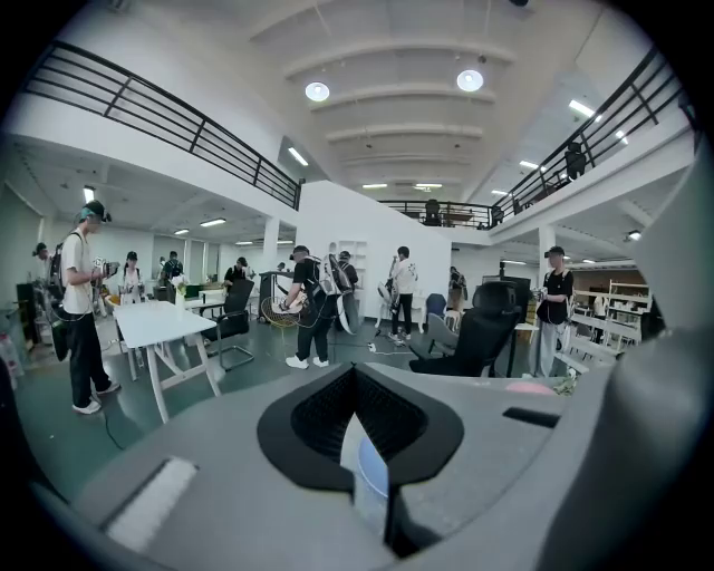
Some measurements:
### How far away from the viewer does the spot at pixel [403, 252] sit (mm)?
2923

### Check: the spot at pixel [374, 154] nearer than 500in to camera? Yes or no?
yes

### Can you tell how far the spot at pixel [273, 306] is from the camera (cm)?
304.8

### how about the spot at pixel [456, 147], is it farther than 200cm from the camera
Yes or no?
yes

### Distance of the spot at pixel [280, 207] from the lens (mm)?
3687

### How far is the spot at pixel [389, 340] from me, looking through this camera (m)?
2.798

